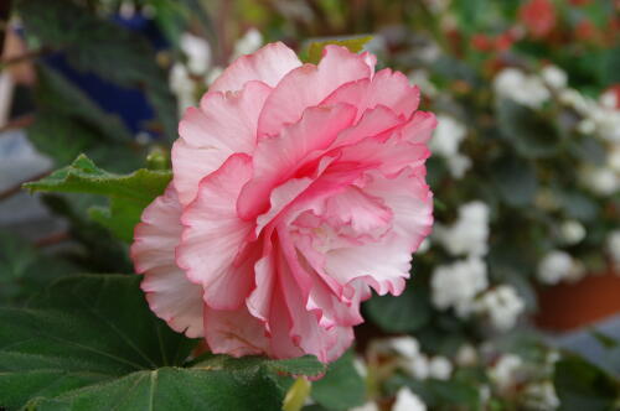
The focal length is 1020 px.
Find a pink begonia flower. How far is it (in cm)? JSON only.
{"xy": [288, 204], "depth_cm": 32.8}
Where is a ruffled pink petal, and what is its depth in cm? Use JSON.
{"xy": [218, 237], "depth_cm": 32.6}
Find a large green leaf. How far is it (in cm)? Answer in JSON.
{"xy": [109, 187], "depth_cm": 33.6}
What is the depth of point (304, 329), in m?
0.337
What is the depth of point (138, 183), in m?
0.335
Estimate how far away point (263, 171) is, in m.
0.322
